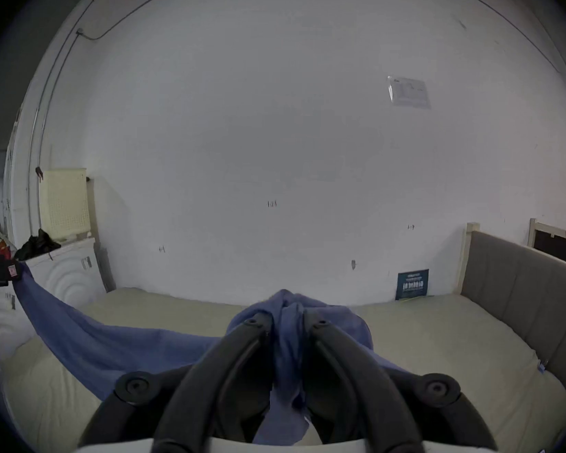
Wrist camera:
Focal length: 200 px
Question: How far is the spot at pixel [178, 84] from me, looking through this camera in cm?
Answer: 75.8 cm

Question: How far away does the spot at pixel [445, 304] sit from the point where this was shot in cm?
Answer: 61.1 cm

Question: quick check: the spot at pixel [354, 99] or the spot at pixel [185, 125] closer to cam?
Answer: the spot at pixel [354, 99]

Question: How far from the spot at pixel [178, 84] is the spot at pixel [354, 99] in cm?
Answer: 88.9 cm

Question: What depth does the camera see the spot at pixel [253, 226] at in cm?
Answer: 83.0 cm

